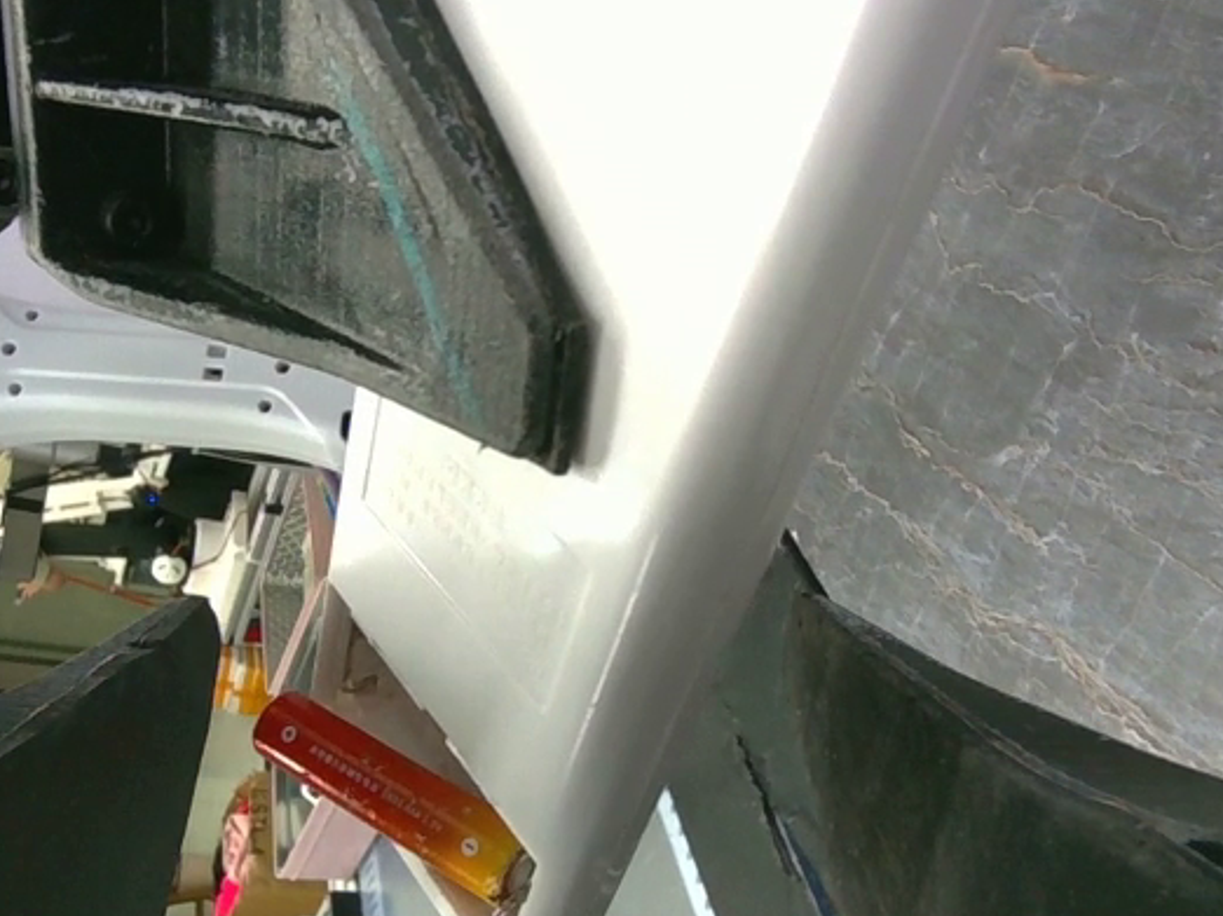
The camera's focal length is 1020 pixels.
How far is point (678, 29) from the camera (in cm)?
7.3
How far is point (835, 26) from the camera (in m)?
0.063
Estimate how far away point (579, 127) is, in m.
0.083
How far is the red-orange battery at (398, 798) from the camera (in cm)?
13.1
